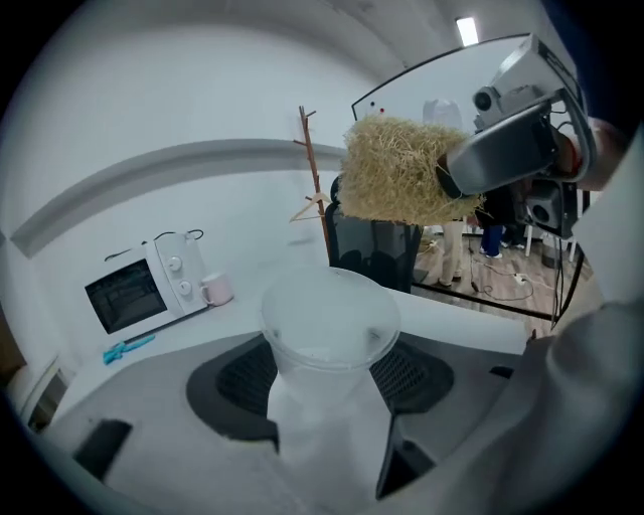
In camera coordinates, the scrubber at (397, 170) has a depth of six centimetres.
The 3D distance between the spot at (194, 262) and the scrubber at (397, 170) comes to fifty-seven centimetres.
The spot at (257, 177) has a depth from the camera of eighty-seven centimetres.
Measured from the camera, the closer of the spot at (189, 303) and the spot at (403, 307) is the spot at (403, 307).
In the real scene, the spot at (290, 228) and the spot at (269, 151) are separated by fifty-six centimetres, point to point.
